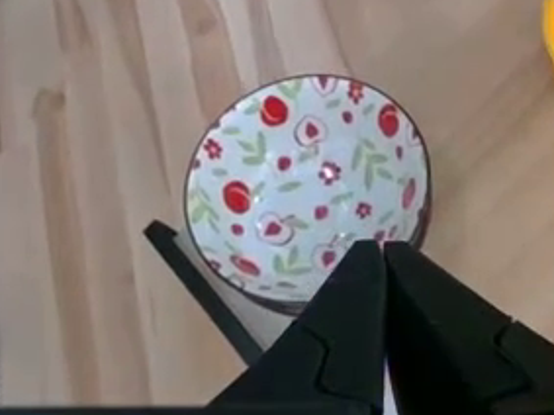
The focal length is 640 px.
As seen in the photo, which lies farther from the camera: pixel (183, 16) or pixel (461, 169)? Pixel (183, 16) is farther.
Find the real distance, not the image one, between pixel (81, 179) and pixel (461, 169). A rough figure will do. It comes to 0.38 m.
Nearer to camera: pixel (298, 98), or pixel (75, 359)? Should be pixel (298, 98).
